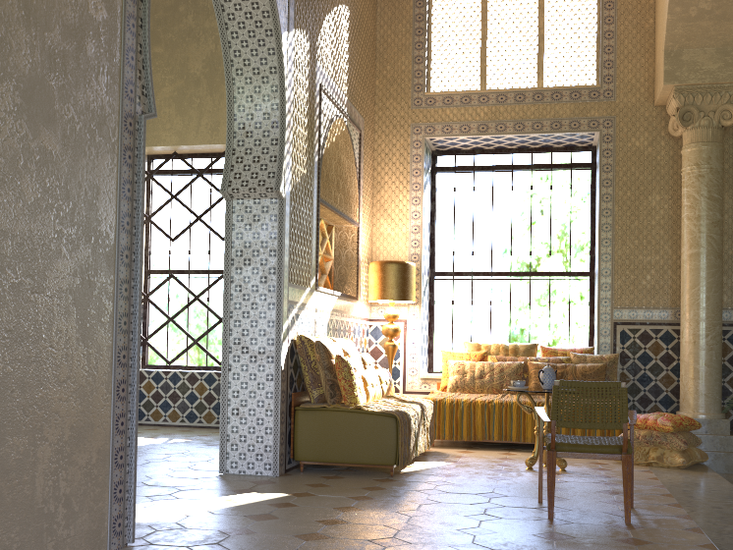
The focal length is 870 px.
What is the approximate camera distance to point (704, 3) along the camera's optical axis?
12.4 metres

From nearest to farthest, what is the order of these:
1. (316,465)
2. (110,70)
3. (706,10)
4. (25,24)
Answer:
(25,24), (110,70), (316,465), (706,10)

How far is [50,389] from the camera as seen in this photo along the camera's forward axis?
521 centimetres

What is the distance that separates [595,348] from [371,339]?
364 centimetres

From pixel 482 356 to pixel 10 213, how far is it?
9.77 metres

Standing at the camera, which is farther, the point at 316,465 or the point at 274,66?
the point at 316,465

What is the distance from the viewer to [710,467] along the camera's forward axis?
475 inches

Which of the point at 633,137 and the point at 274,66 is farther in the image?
the point at 633,137

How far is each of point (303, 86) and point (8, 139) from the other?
6068mm

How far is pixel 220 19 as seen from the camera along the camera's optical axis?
9652mm

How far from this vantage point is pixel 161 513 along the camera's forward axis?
7323mm

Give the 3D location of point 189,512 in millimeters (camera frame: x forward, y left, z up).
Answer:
(7402, 1534, -2051)

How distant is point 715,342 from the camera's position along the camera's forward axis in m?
12.6

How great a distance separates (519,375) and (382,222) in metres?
3.46

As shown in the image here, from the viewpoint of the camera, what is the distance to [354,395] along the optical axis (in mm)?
9942

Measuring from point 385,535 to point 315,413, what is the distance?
335 centimetres

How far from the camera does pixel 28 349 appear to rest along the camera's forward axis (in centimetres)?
500

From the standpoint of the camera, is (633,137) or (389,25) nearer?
(633,137)

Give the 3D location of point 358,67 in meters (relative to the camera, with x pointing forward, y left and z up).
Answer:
(13.56, 0.13, 3.18)

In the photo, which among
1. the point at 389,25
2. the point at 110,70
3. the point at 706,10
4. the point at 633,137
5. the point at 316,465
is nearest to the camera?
the point at 110,70

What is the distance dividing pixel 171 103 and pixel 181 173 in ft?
4.19

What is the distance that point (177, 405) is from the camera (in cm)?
1512

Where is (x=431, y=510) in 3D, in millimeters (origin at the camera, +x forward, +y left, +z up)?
(7755, -590, -2124)
